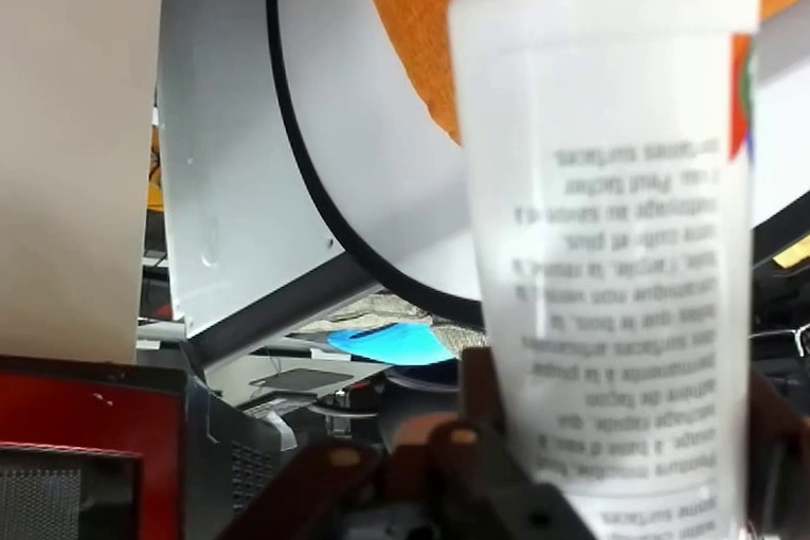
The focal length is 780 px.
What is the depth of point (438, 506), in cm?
11.7
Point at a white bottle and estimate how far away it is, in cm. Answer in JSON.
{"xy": [597, 40], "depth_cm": 11.2}
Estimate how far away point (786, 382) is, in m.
3.410
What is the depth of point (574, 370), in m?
0.125
